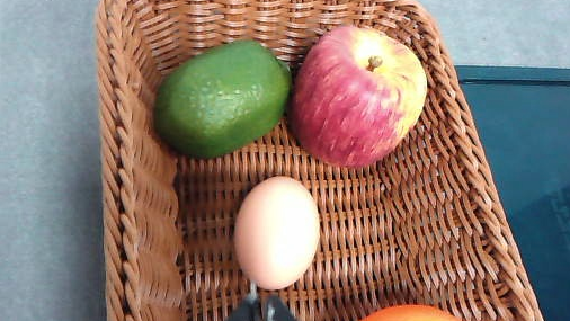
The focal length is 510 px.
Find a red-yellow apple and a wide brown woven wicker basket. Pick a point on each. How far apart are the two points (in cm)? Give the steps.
Red-yellow apple: at (359, 89), depth ≈ 25.7 cm
Wide brown woven wicker basket: at (415, 229), depth ≈ 29.6 cm
Gap in the image plane ≈ 8.3 cm
Depth gap = 29.6 − 25.7 = 3.9 cm
Distance = √(gap in the image plane² + depth gap²) = √(8.3² + 3.9²) = 9.2 cm
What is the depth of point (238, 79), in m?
0.26
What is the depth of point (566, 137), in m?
0.38
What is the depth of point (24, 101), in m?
0.30
